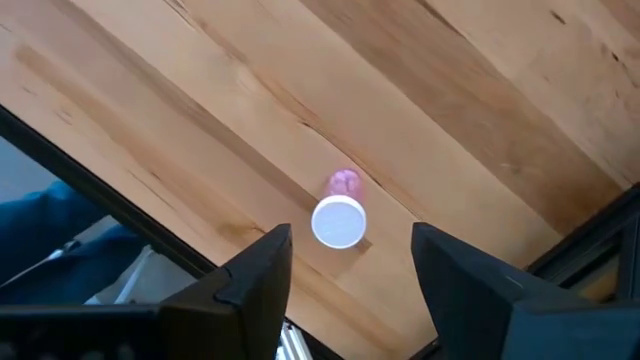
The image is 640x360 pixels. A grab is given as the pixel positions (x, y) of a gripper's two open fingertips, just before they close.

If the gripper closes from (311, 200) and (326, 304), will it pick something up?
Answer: No

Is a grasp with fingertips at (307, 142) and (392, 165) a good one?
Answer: No

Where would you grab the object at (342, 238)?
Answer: [[301, 192], [383, 207]]

